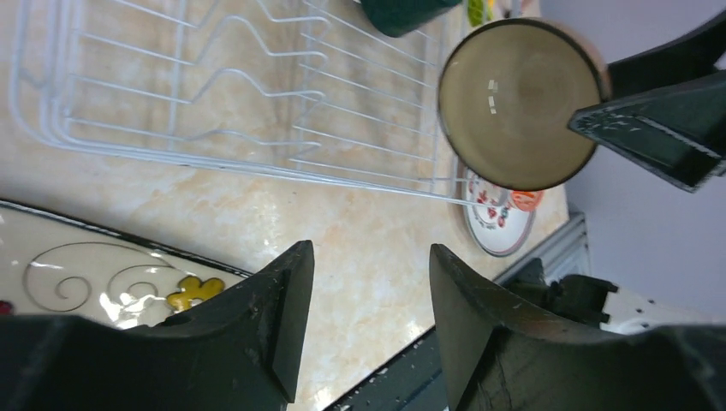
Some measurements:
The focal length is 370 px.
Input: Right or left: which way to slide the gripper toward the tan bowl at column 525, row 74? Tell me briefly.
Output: Right!
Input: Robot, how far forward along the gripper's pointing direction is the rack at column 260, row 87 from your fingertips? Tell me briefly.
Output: About 22.9 cm, forward only.
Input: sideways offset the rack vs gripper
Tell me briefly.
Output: For the rack: 10.3 cm to the left.
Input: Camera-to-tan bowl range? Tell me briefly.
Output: I'd estimate 26.9 cm.
